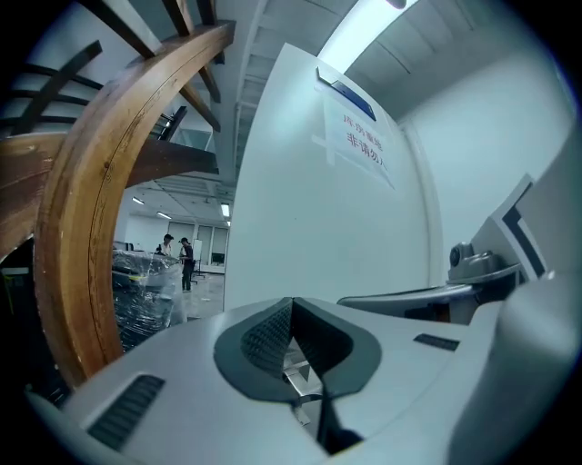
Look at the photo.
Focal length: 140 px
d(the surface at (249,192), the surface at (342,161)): 8.6 in.
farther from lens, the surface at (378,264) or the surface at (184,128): The surface at (184,128).
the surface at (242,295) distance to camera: 6.4 in.
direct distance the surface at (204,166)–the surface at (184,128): 46.3 in.
